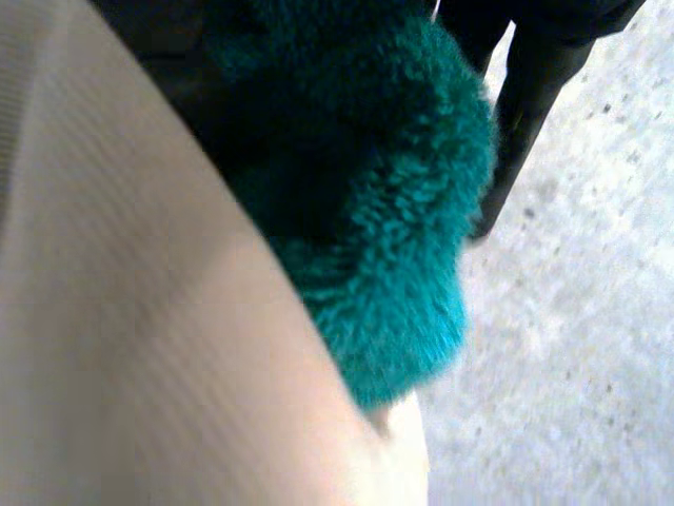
Question: Camera-to-point at [616, 416] range? In millimetres, please.
Answer: Around 482 millimeters.

Question: what depth is the point at [611, 369] at
In millimetres, please.
Answer: That's 479 millimeters.

Question: Is the camera more than 1000 millimeters away from the point at [510, 273]?
Answer: no

Question: For this image, determine the depth of the point at [471, 478]. In millimetres, please.
Answer: 494 millimeters from the camera.

Question: Camera distance of the point at [473, 421]? In millimetres, please.
Answer: I'd say 488 millimeters.

Question: The point at [502, 485] — depth? In millimetres, please.
Answer: Estimated at 493 millimeters.

Question: How much distance separates the camera from the point at [615, 358]? In millimetres, please.
Answer: 478 millimeters.

